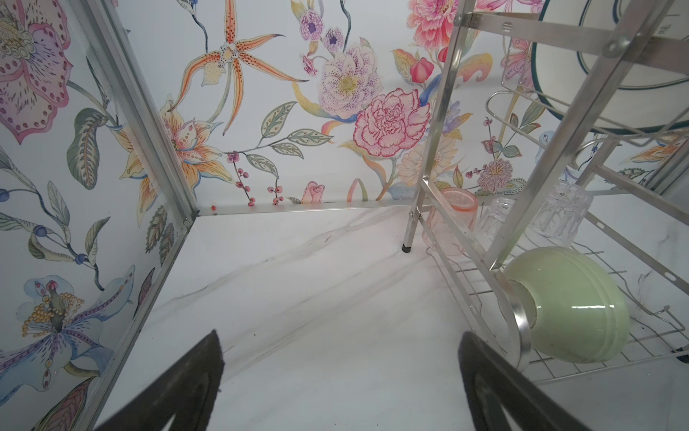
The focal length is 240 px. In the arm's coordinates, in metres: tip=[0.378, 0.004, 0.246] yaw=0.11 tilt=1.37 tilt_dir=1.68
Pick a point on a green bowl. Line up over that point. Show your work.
Green bowl: at (570, 295)
Where the gripper would land: below the image
Gap right in the image ≈ 0.225 m
Gap up in the image ≈ 0.092 m
Image right, in the arm's axes = (cos(yaw), sin(yaw)) = (cos(0.11), sin(0.11)) = (0.994, 0.110)
Image up, in the arm's axes = (-sin(yaw), cos(yaw)) = (-0.110, 0.994)
Move = gap right · image right + gap up · image up = 0.225 · (0.994, 0.110) + 0.092 · (-0.110, 0.994) = (0.214, 0.116) m
New position = tip + move = (0.378, 0.004) + (0.214, 0.116) = (0.592, 0.120) m
Distance to move = √(0.214² + 0.116²) = 0.243 m
Already lined up (within 0.02 m)? 0.243 ≥ 0.02, so no
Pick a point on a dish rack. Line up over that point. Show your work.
Dish rack: at (628, 45)
Where the gripper would land: below the image
Gap right in the image ≈ 0.148 m
Gap up in the image ≈ 0.103 m
Image right, in the arm's axes = (cos(yaw), sin(yaw)) = (cos(0.11), sin(0.11)) = (0.994, 0.110)
Image up, in the arm's axes = (-sin(yaw), cos(yaw)) = (-0.110, 0.994)
Move = gap right · image right + gap up · image up = 0.148 · (0.994, 0.110) + 0.103 · (-0.110, 0.994) = (0.136, 0.119) m
New position = tip + move = (0.378, 0.004) + (0.136, 0.119) = (0.514, 0.123) m
Distance to move = √(0.136² + 0.119²) = 0.181 m
Already lined up (within 0.02 m)? 0.181 ≥ 0.02, so no
